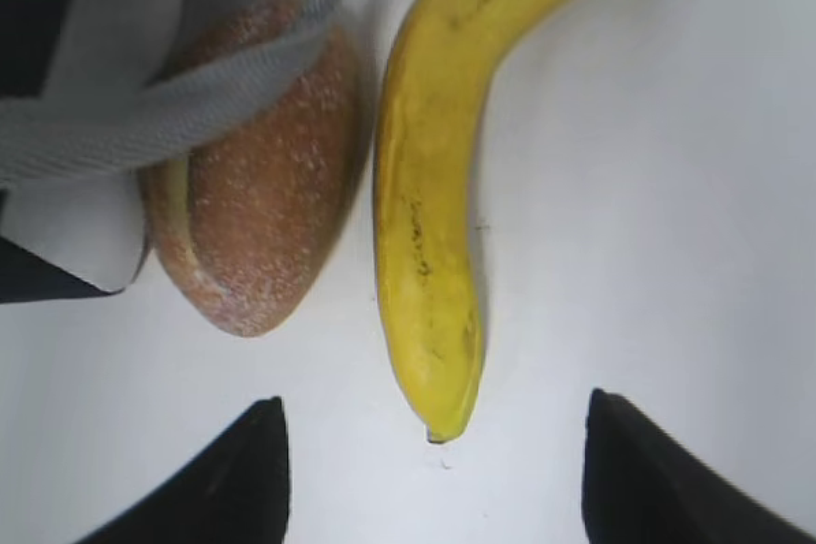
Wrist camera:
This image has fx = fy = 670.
From the camera's view, to which side is the bread located at (243, 212) displaced from the gripper, left or right?
a. left b. right
a

If the banana located at (451, 48) were spun around to face directly away from the bread located at (243, 212), which side of the picture would it be facing, right or left?
a. right b. left
a

Using top-left origin pixel coordinates, which of the bread located at (243, 212) or the banana located at (451, 48) has the maximum vertical coordinate?
a. the bread b. the banana
a

